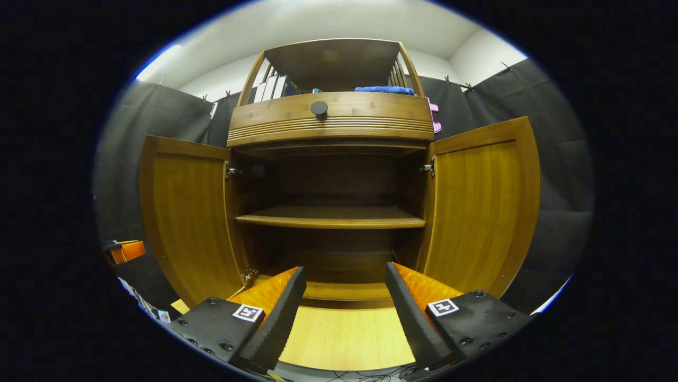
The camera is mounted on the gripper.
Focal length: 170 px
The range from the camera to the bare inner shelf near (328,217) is 49.4 cm.
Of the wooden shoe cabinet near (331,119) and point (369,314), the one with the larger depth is point (369,314).
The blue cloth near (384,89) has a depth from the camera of 40.0 cm.
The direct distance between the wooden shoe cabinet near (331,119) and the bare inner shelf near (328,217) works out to 30.9 cm.
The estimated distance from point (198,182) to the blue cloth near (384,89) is 57.0 cm.
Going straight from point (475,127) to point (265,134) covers 128.1 cm.
